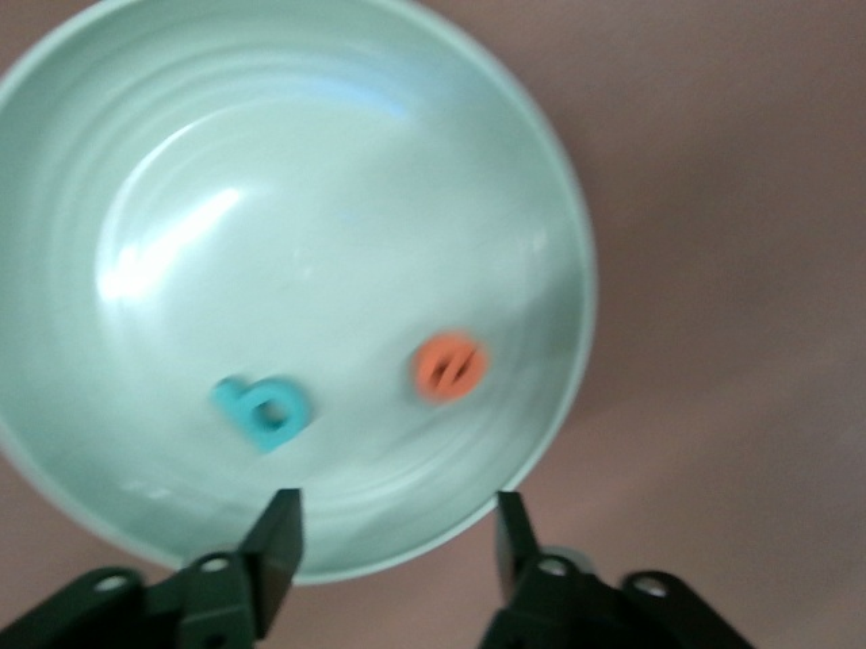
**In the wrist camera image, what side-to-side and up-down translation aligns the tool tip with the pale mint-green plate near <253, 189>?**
4.9 cm left, then 10.3 cm up

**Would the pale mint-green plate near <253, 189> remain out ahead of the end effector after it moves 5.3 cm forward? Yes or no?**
no

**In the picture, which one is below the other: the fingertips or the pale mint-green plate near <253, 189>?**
the fingertips

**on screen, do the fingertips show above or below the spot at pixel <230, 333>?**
below

